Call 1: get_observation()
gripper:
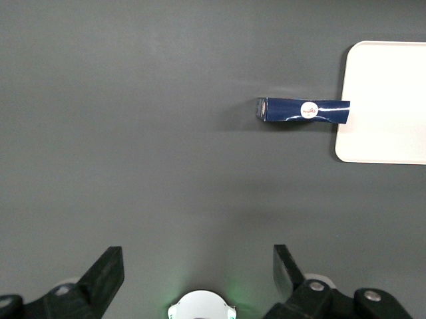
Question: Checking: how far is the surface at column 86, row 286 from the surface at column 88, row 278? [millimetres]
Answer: 5mm

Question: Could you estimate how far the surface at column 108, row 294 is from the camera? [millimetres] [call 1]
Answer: 129mm

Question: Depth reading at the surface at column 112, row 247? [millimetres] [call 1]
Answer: 147mm

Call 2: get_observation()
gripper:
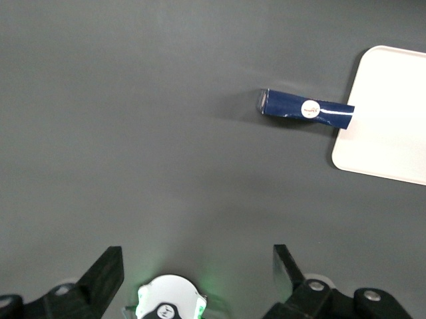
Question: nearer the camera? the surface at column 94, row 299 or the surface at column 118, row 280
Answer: The surface at column 94, row 299

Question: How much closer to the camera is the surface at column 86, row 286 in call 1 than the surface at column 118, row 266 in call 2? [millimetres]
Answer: 31mm

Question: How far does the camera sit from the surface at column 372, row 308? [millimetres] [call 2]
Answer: 89mm

